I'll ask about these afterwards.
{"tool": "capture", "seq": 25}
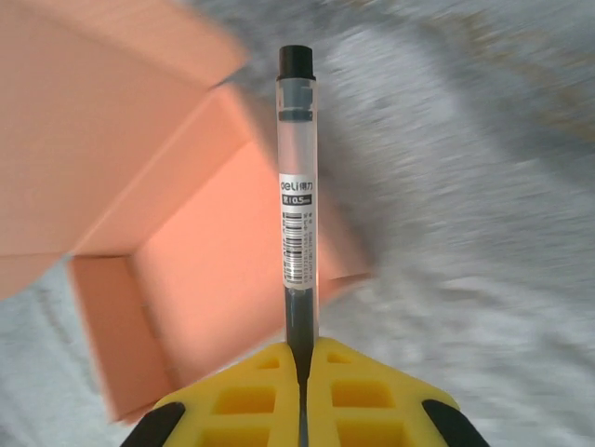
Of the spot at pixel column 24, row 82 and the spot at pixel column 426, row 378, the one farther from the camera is the spot at pixel column 426, row 378.
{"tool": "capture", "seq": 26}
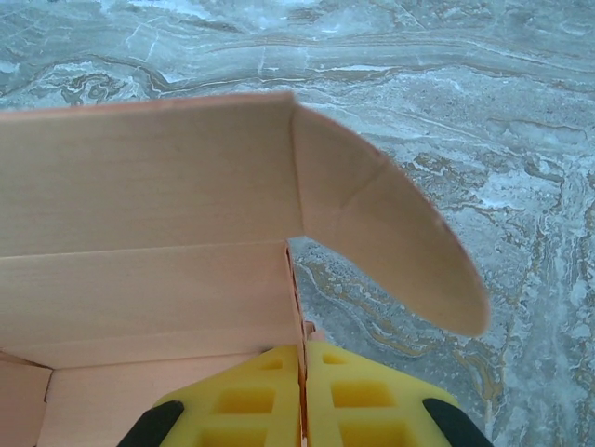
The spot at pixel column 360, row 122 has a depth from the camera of 10.9 in.
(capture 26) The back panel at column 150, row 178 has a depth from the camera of 2.5 in.
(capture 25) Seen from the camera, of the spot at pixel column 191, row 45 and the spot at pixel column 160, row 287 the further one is the spot at pixel column 160, row 287.
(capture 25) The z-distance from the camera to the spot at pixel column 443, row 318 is 5.9 in.
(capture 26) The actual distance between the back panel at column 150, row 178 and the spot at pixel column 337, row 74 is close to 10.8 in.
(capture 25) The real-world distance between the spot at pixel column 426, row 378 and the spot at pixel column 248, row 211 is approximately 4.7 in.
